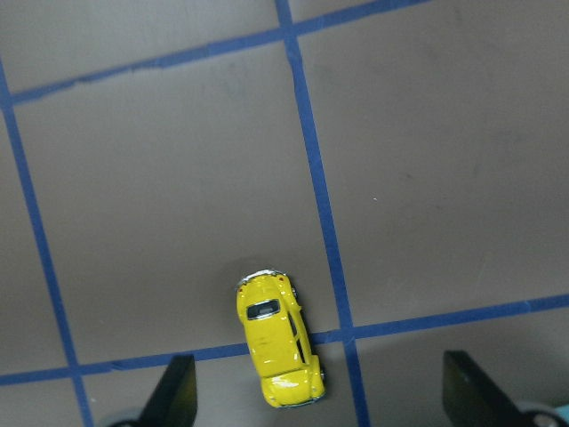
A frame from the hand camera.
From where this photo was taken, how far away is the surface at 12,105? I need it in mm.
That's 339 millimetres.
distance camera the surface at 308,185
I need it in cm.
Roughly 31.8 centimetres from the viewpoint.
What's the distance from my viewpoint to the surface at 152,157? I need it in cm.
I'd say 33.0 centimetres.
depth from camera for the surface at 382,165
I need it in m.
The surface at 382,165 sits about 0.310 metres away.
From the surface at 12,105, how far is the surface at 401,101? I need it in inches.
Just about 12.4 inches.
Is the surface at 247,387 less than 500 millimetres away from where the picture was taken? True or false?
true
